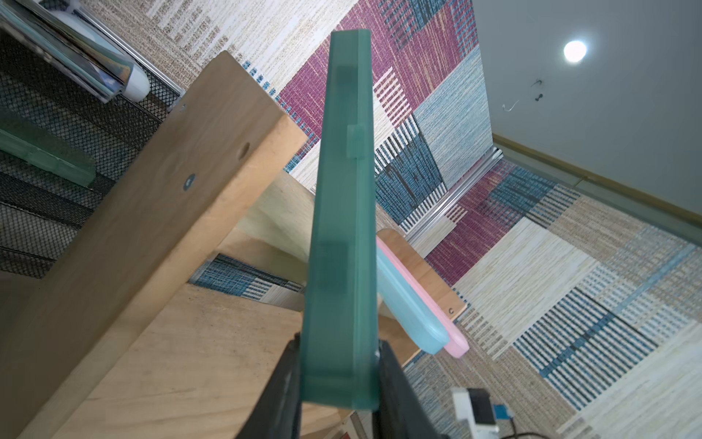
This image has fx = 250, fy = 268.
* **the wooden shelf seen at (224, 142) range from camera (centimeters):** 12
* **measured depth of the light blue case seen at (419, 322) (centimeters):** 21
